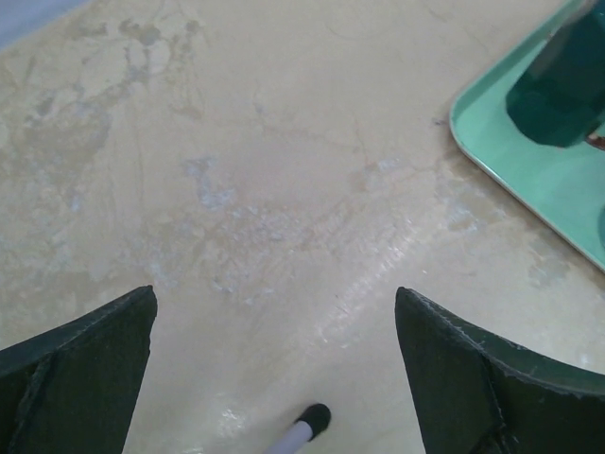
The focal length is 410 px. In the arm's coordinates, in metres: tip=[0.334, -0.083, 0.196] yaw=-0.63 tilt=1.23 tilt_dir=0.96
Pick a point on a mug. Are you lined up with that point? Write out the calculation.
Mug: at (603, 56)
Where the gripper would land if lowered straight down: (292, 348)
Offset right in the picture ≈ 0.225 m
Offset up in the picture ≈ 0.192 m
Picture right, in the arm's axes = (cos(yaw), sin(yaw)) = (cos(-0.63), sin(-0.63)) = (0.808, -0.589)
Picture up, in the arm's axes = (-sin(yaw), cos(yaw)) = (0.589, 0.808)
Move = offset right · picture right + offset up · picture up = 0.225 · (0.808, -0.589) + 0.192 · (0.589, 0.808) = (0.295, 0.023) m
New position = tip + move = (0.334, -0.083) + (0.295, 0.023) = (0.629, -0.060) m
Distance to move = √(0.295² + 0.023²) = 0.296 m
Lined up (within 0.02 m)? 0.296 ≥ 0.02, so no
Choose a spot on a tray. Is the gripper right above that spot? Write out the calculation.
Tray: at (564, 182)
Where the gripper would land if lowered straight down: (292, 348)
Offset right in the picture ≈ 0.243 m
Offset up in the picture ≈ 0.144 m
Picture right, in the arm's axes = (cos(yaw), sin(yaw)) = (cos(-0.63), sin(-0.63)) = (0.808, -0.589)
Picture up, in the arm's axes = (-sin(yaw), cos(yaw)) = (0.589, 0.808)
Move = offset right · picture right + offset up · picture up = 0.243 · (0.808, -0.589) + 0.144 · (0.589, 0.808) = (0.281, -0.027) m
New position = tip + move = (0.334, -0.083) + (0.281, -0.027) = (0.615, -0.110) m
Distance to move = √(0.281² + (-0.027)²) = 0.282 m
Lined up (within 0.02 m)? 0.282 ≥ 0.02, so no
